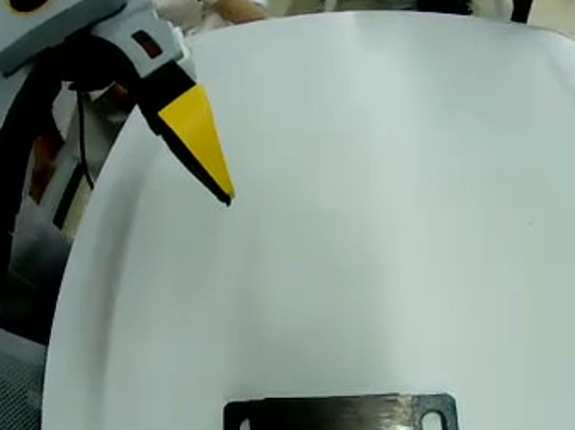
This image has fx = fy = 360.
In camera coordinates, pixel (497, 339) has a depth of 0.188 metres.
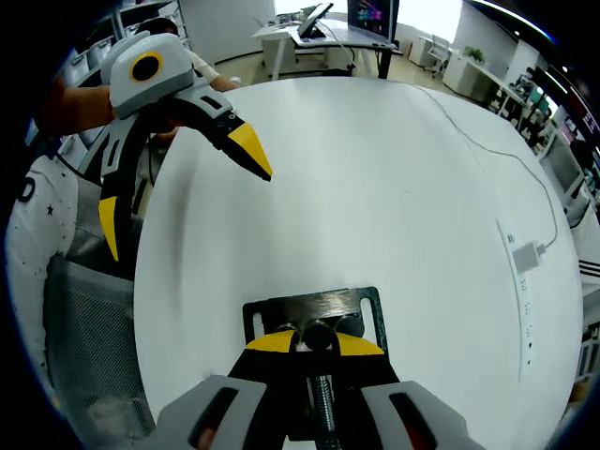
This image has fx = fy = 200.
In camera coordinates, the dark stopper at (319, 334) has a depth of 0.115 metres.
